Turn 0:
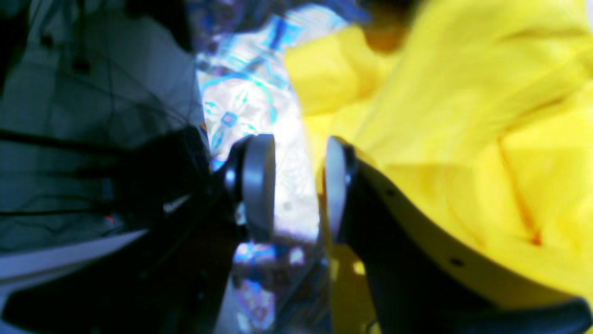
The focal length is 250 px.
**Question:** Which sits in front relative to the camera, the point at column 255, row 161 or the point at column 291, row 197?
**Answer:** The point at column 255, row 161.

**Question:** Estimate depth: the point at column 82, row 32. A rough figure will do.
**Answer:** Around 121 cm.

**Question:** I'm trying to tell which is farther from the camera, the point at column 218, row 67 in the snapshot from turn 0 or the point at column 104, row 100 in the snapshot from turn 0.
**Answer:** The point at column 104, row 100 in the snapshot from turn 0.

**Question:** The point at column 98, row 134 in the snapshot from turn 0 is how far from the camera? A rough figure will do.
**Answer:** Around 116 cm.

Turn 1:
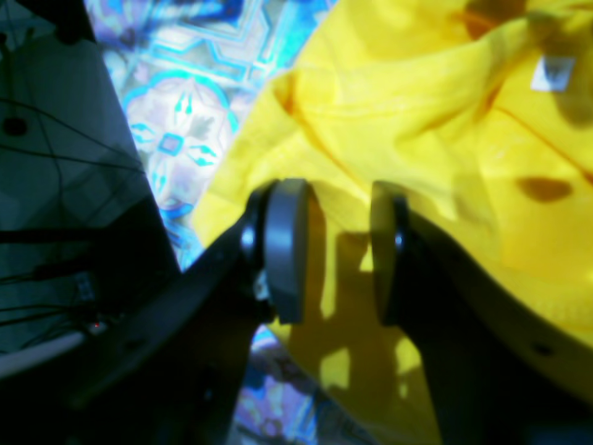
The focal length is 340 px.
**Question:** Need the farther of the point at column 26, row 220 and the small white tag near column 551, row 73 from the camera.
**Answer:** The point at column 26, row 220.

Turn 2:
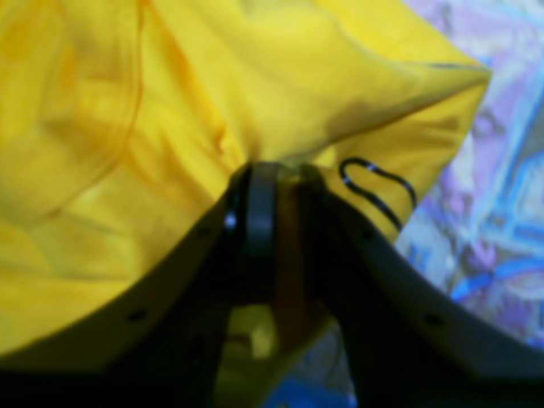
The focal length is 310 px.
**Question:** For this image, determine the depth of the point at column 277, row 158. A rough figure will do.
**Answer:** Around 11 cm.

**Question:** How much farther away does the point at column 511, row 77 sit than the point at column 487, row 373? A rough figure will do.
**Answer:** Around 7 cm.

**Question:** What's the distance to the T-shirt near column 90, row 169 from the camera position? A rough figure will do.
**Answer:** Around 12 cm.

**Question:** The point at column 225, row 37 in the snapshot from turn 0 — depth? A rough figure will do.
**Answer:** Around 23 cm.

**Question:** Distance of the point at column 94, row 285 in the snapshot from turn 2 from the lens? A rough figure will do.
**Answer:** Around 12 cm.

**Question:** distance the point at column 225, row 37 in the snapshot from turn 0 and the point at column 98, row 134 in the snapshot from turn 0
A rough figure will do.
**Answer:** Around 125 cm.

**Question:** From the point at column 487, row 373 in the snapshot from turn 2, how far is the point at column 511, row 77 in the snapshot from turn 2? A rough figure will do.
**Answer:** Around 12 cm.

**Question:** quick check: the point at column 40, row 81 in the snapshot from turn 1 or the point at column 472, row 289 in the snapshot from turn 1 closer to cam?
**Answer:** The point at column 472, row 289 in the snapshot from turn 1.

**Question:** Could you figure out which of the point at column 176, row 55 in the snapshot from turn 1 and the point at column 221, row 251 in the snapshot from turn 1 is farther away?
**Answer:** The point at column 176, row 55 in the snapshot from turn 1.

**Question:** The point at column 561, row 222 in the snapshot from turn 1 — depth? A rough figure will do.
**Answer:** Around 13 cm.

